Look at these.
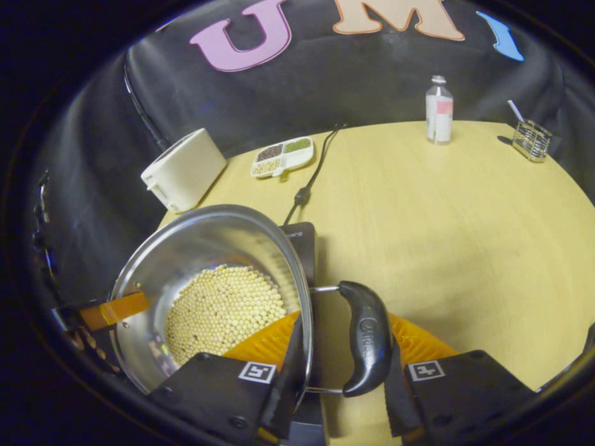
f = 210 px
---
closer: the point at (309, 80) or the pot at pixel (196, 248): The pot at pixel (196, 248).
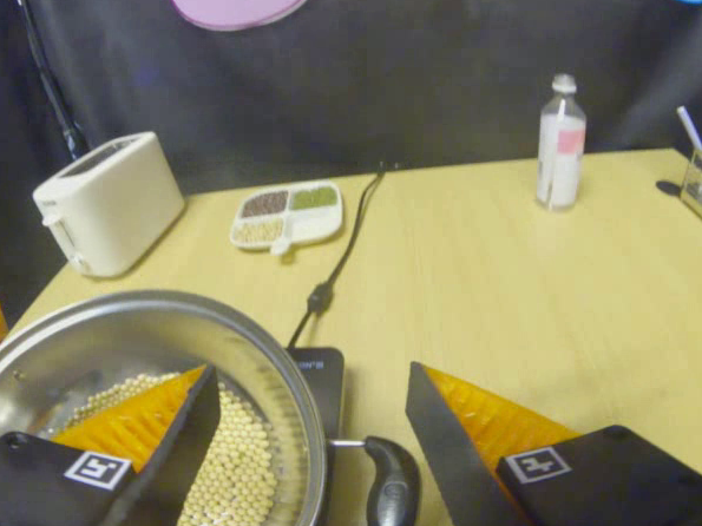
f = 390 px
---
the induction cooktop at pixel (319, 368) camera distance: 27.5cm.
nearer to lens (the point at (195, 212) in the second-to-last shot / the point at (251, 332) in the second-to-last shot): The point at (251, 332) in the second-to-last shot.
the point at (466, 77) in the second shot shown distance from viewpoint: 50.9cm.
